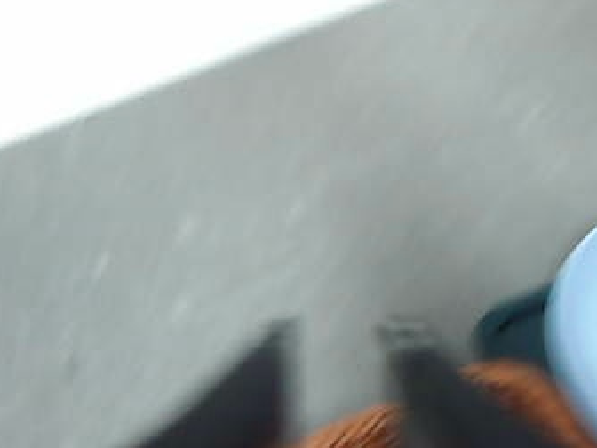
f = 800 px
| depth to the spot at 484,214 (millimetres) | 542 |
| range to the spot at 587,34 (millimetres) | 643 |
| range to the spot at 210,240 (millimetres) | 595 |
| lens-to-spot at 374,379 distance (millimetres) | 477 |
